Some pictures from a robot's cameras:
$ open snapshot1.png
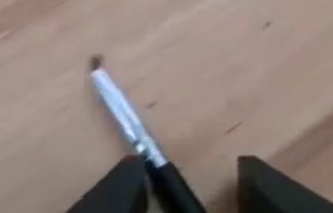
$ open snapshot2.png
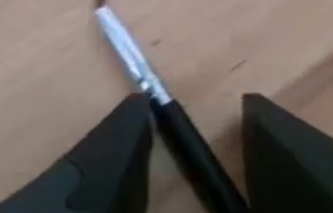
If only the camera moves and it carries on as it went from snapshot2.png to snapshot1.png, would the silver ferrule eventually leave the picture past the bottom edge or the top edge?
the bottom edge

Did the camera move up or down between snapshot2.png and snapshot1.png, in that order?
up

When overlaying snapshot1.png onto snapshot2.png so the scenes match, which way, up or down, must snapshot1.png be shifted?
up

